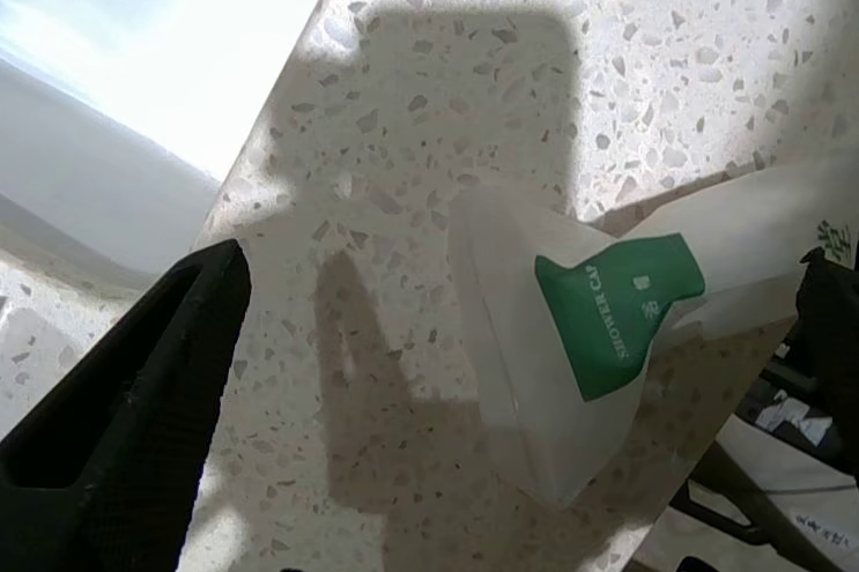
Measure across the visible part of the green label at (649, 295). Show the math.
Physical size ~ 2.6 cm
Edges: (557, 331), (702, 275)
Apparent size = sqrt((702 - 557)**2 + (331 - 275)**2) = 155 px
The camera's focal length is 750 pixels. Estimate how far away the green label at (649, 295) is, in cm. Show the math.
Depth = focal length * physical size / apparent size = 750 * 2.6 / 155 = 12.6 cm
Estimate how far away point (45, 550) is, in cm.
7.3
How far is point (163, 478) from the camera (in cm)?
9.7
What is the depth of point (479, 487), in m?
0.18
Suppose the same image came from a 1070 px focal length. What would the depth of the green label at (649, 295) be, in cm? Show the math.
Depth = focal length * physical size / apparent size = 1070 * 2.6 / 155 = 17.9 cm
